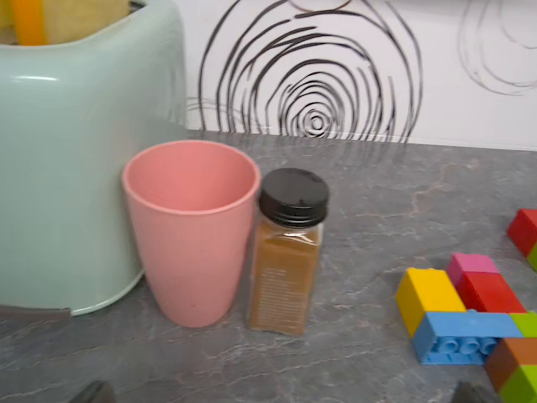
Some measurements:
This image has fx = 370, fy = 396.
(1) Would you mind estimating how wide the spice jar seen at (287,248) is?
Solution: Close to 4.1 cm.
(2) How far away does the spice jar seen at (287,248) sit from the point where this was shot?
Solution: 21.5 cm or so.
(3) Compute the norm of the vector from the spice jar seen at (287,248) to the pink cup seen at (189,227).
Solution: About 5.8 cm, straight-line.
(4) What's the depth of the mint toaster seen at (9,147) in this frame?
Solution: Roughly 17.3 cm.
